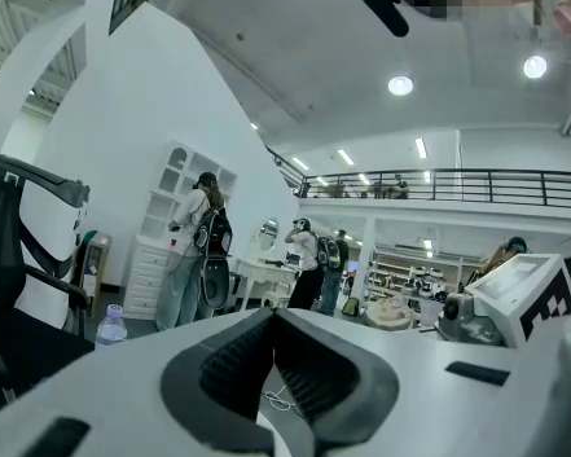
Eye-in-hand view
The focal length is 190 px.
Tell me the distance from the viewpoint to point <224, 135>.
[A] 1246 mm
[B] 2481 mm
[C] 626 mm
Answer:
B
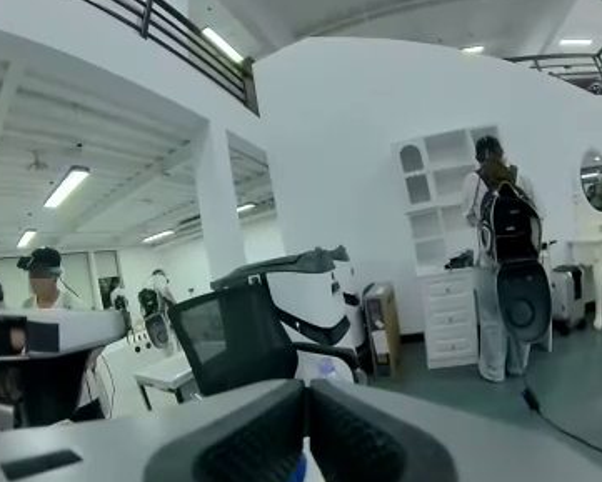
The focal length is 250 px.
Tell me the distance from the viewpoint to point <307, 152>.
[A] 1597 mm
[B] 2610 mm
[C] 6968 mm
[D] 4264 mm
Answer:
B
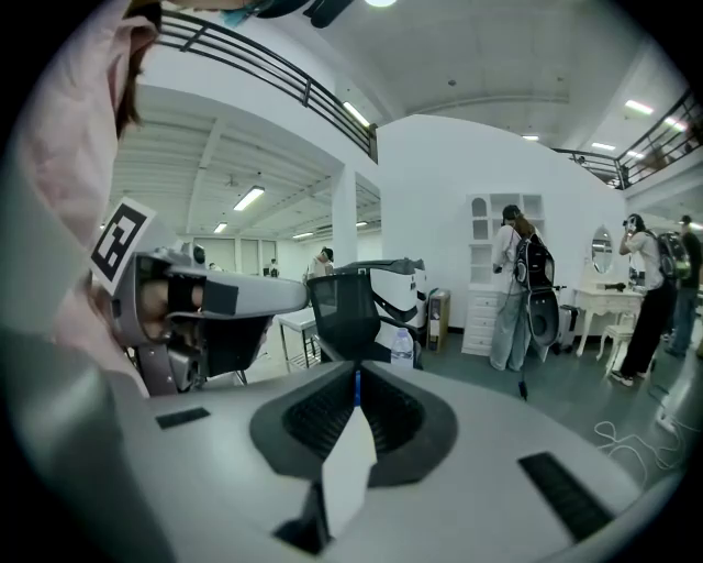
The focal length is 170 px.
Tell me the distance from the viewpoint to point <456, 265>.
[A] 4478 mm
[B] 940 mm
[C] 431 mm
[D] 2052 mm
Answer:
D
